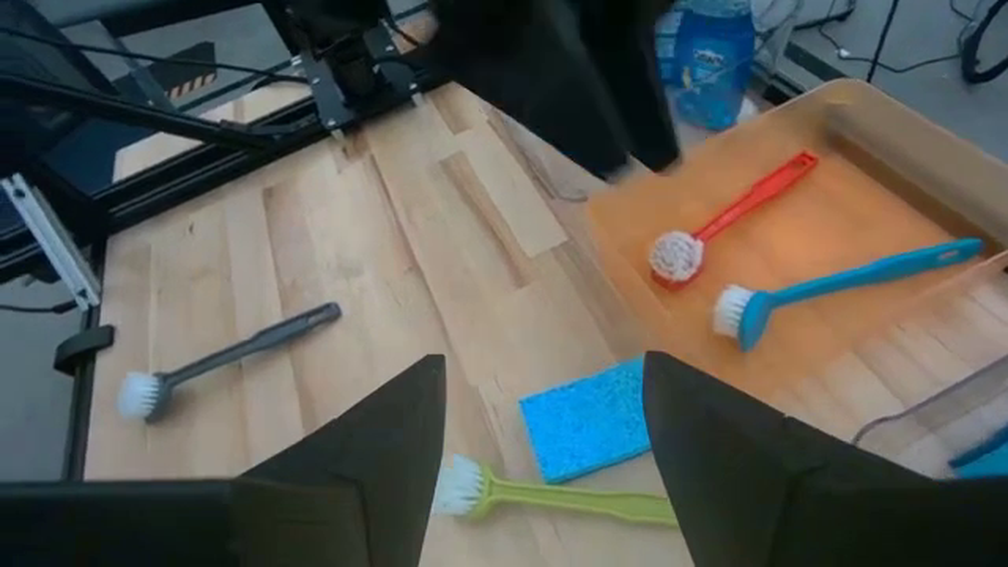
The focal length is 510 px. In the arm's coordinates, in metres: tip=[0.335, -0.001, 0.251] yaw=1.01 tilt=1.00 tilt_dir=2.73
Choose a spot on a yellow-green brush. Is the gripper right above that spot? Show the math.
Yellow-green brush: at (552, 503)
Going straight down, the gripper lands at: (612, 559)
Offset right in the image ≈ -0.033 m
Offset up in the image ≈ 0.031 m
Image right, in the arm's axes = (cos(yaw), sin(yaw)) = (cos(1.01), sin(1.01)) = (0.532, 0.847)
Image up, in the arm's axes = (-sin(yaw), cos(yaw)) = (-0.847, 0.532)
Move = offset right · image right + offset up · image up = -0.033 · (0.532, 0.847) + 0.031 · (-0.847, 0.532) = (-0.044, -0.011) m
New position = tip + move = (0.335, -0.001) + (-0.044, -0.011) = (0.291, -0.012) m
Distance to move = √((-0.044)² + (-0.011)²) = 0.045 m
Lined up (within 0.02 m)? 0.045 ≥ 0.02, so no
